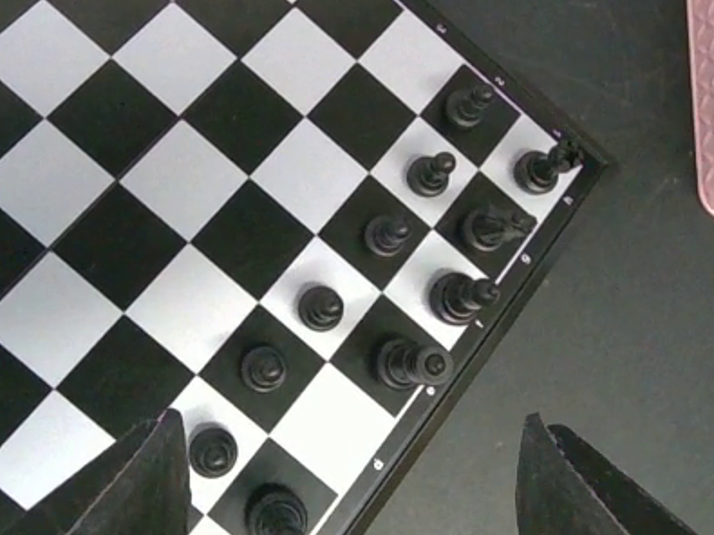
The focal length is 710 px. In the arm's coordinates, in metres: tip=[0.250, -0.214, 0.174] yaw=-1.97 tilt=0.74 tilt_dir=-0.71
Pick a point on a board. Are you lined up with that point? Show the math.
Board: pixel (62, 219)
Where the gripper would land if it went straight down: (239, 421)
Offset right in the image ~ -0.061 m
Offset up in the image ~ 0.064 m
Image right, in the arm's axes = (cos(yaw), sin(yaw)) = (cos(-1.97), sin(-1.97)) = (-0.389, -0.921)
Image up, in the arm's axes = (-sin(yaw), cos(yaw)) = (0.921, -0.389)
Move = offset right * image right + offset up * image up = -0.061 * (-0.389, -0.921) + 0.064 * (0.921, -0.389) = (0.083, 0.031) m
Goal = tip + move = (0.250, -0.214) + (0.083, 0.031) = (0.333, -0.183) m
Length of the move = sqrt(0.083**2 + 0.031**2) = 0.089 m
Lined up (within 0.02 m)? 0.089 >= 0.02, so no
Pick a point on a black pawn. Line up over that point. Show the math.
Black pawn: pixel (460, 297)
Where the gripper would land if it went straight down: (239, 421)
Offset right in the image ~ 0.075 m
Offset up in the image ~ 0.044 m
Image right, in the arm's axes = (cos(yaw), sin(yaw)) = (cos(-1.97), sin(-1.97)) = (-0.389, -0.921)
Image up, in the arm's axes = (-sin(yaw), cos(yaw)) = (0.921, -0.389)
Move = offset right * image right + offset up * image up = 0.075 * (-0.389, -0.921) + 0.044 * (0.921, -0.389) = (0.011, -0.086) m
Goal = tip + move = (0.250, -0.214) + (0.011, -0.086) = (0.261, -0.300) m
Length of the move = sqrt(0.011**2 + (-0.086)**2) = 0.087 m
Already lined up (within 0.02 m)? 0.087 >= 0.02, so no
